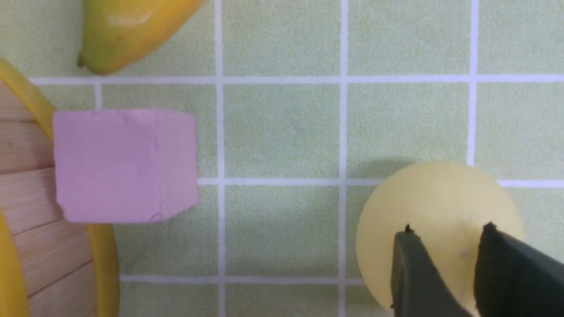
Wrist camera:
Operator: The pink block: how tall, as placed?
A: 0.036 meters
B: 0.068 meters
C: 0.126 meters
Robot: A
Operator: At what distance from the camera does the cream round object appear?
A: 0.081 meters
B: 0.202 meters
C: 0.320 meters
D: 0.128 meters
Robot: D
